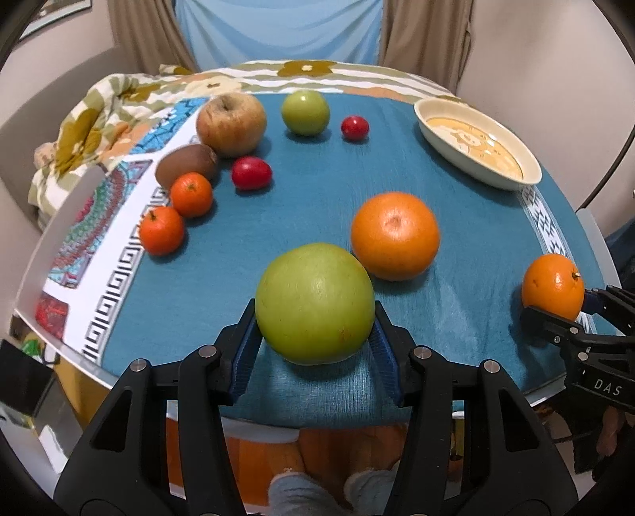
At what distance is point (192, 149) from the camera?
192 millimetres

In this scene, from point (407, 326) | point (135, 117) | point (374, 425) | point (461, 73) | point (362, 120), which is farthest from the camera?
point (461, 73)

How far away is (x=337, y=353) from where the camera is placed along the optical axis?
8.7 cm

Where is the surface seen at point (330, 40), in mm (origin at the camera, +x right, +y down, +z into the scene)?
(90, -1252, 1124)

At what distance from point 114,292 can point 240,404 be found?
13.1cm

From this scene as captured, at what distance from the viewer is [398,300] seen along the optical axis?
0.150 meters

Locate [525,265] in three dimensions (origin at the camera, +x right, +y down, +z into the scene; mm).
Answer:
(198, 21, 166)

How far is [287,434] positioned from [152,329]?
0.354ft

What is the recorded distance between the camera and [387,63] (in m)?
1.131

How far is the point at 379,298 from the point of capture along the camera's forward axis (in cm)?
15.1

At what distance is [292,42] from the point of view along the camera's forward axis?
112.8 cm

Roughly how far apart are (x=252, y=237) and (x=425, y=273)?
0.129m

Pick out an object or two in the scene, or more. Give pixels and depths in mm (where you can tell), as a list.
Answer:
- teal cloth [301, 221]: 187 mm
- small green apple [305, 111]: 226 mm
- large green apple [314, 303]: 84 mm
- floral blanket [99, 119]
- small red tomato [355, 128]: 243 mm
- brownish apple [230, 124]: 191 mm

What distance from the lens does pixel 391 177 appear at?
22.2cm

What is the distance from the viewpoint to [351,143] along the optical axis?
0.837ft

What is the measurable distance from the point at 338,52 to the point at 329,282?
1650 millimetres

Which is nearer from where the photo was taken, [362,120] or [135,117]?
[362,120]

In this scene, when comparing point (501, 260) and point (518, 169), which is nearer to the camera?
point (501, 260)
